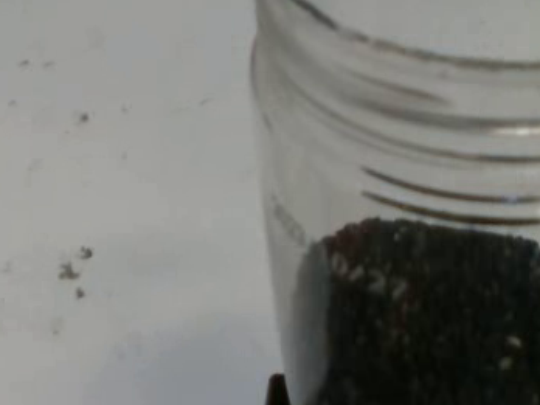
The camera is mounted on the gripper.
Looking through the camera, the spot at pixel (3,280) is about 33.6 centimeters away.
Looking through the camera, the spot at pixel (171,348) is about 30.8 centimeters away.
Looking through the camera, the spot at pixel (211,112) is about 40.3 centimeters away.
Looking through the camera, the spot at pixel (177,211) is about 35.7 centimeters away.
